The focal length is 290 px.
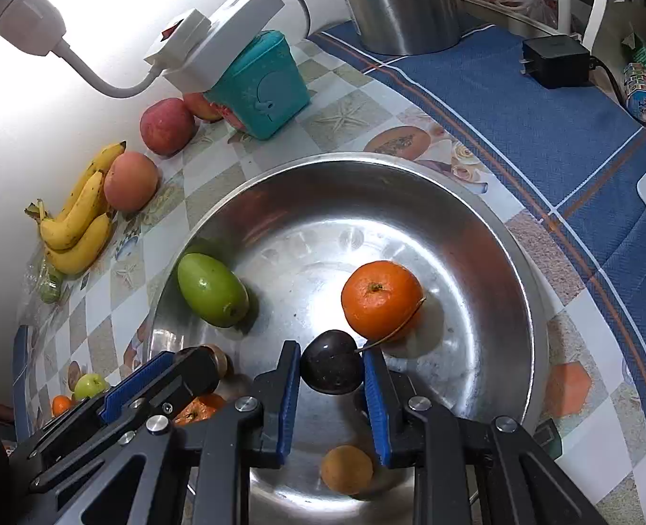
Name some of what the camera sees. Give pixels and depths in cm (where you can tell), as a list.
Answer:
- small brown fruit [347, 469]: 11.4 cm
- bowl [495, 252]: 12.0 cm
- charger [556, 62]
- oval green fruit [212, 296]: 16.6 cm

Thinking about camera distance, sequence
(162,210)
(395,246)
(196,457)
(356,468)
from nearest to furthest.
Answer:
(196,457) < (356,468) < (395,246) < (162,210)

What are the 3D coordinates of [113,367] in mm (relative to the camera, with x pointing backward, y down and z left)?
(-224, 103, 213)

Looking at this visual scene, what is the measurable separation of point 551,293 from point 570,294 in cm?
1.3

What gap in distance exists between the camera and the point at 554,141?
0.508 ft

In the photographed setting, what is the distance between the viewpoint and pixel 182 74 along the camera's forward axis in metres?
0.163

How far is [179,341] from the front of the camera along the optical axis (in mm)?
186

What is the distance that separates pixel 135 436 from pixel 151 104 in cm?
43.3

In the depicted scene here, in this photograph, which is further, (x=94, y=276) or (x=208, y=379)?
(x=94, y=276)

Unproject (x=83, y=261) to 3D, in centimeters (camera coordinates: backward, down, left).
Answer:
(-30.0, -0.6, 32.8)

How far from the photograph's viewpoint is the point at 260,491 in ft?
0.438

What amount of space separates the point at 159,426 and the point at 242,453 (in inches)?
0.98

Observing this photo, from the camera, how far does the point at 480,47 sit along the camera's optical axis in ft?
0.725

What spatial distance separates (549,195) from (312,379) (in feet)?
0.593

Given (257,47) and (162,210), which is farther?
(162,210)

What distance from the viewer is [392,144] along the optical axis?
0.201 metres

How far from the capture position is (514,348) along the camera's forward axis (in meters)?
0.106

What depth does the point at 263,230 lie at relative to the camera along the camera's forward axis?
0.201 metres
